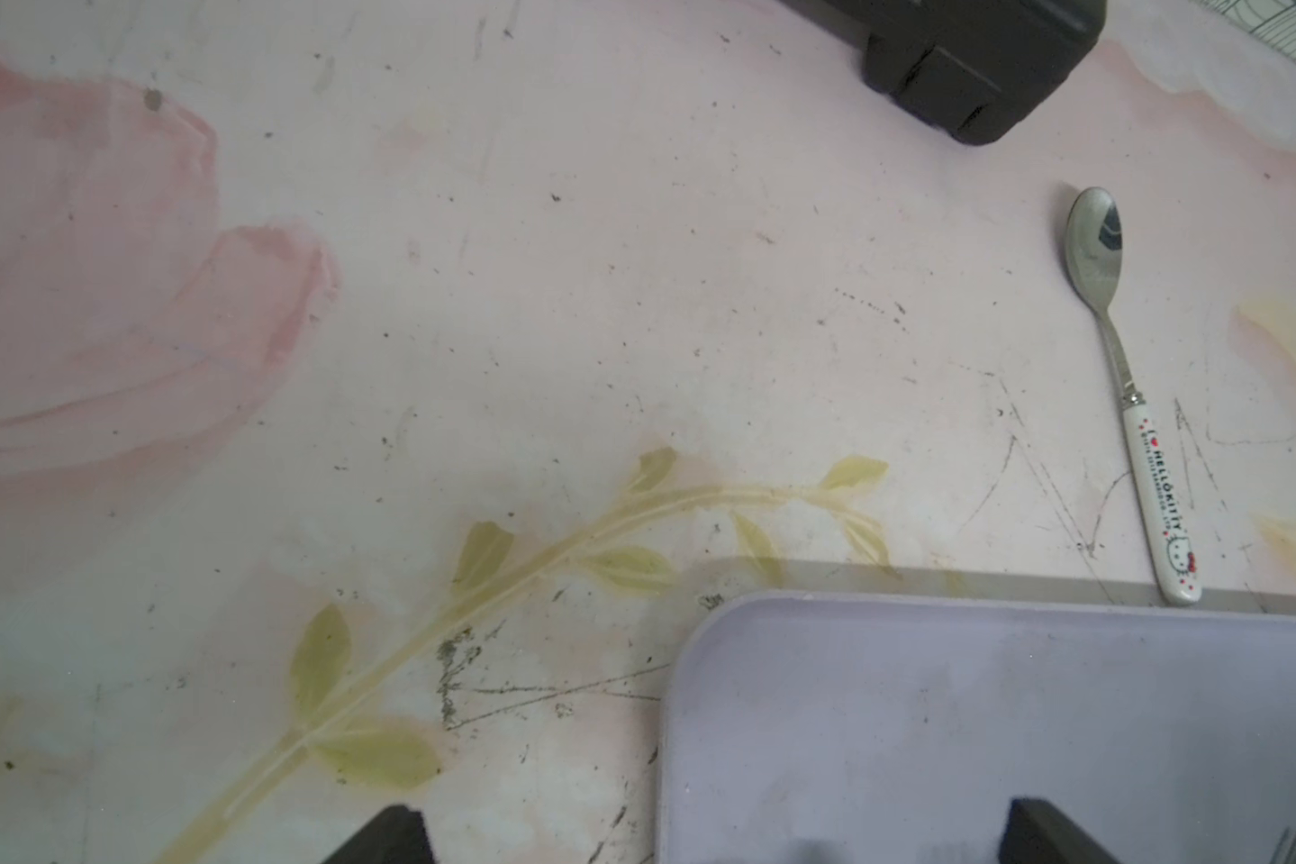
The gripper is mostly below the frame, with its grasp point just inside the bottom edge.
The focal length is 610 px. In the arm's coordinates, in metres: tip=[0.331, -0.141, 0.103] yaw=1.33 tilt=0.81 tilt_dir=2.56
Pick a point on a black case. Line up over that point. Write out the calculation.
Black case: at (982, 37)
Where the gripper would land: (615, 768)
Offset right in the image ≈ 0.115 m
Offset up in the image ≈ 0.239 m
Image right, in the arm's axes = (cos(yaw), sin(yaw)) = (cos(1.33), sin(1.33)) = (0.238, 0.971)
Image up, in the arm's axes = (-sin(yaw), cos(yaw)) = (-0.971, 0.238)
Move = offset right * image right + offset up * image up = 0.115 * (0.238, 0.971) + 0.239 * (-0.971, 0.238) = (-0.205, 0.169) m
New position = tip + move = (0.331, -0.141) + (-0.205, 0.169) = (0.126, 0.028) m
Distance to move = sqrt((-0.205)^2 + 0.169^2) = 0.266 m
Lined up already (within 0.02 m)? 0.266 >= 0.02, so no
